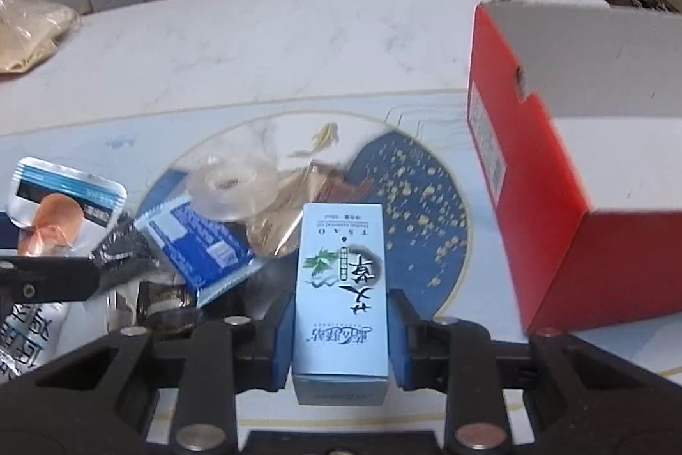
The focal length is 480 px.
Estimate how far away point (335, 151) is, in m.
0.359
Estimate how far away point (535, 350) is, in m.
0.084
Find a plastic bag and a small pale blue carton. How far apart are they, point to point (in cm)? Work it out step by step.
Plastic bag: pixel (9, 34), depth ≈ 51.0 cm
Small pale blue carton: pixel (344, 283), depth ≈ 13.6 cm
Gap across the image ≈ 52.2 cm
Depth gap = 51.0 - 13.6 = 37.4 cm
Total distance = sqrt(gap across the image^2 + depth gap^2) = sqrt(52.2^2 + 37.4^2) = 64.2 cm
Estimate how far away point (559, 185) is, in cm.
18.9
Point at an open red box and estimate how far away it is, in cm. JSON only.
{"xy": [666, 193], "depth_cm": 30.9}
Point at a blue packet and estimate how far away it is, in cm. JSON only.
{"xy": [197, 245], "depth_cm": 25.7}
